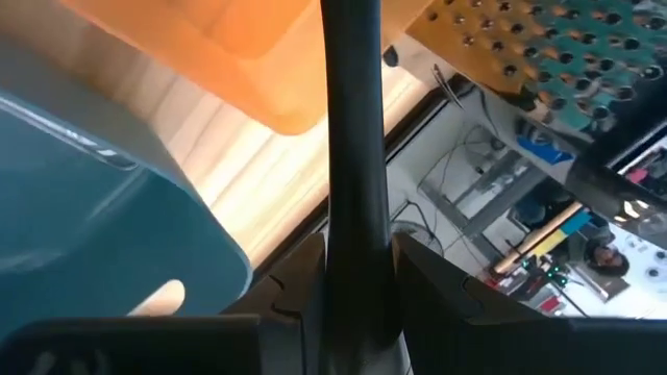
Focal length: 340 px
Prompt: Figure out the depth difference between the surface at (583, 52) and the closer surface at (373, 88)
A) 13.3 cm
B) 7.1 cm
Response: B

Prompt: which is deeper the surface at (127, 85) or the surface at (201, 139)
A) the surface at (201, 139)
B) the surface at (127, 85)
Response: A

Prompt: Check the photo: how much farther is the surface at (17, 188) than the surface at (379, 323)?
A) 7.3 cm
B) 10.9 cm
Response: B

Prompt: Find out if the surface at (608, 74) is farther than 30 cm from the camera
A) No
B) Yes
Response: A

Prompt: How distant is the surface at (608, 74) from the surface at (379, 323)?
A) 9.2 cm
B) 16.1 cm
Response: B

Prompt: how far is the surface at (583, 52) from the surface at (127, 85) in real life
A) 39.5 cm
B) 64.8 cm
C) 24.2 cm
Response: C

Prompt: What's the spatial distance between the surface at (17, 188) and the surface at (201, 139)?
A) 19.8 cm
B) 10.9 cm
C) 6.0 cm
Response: B

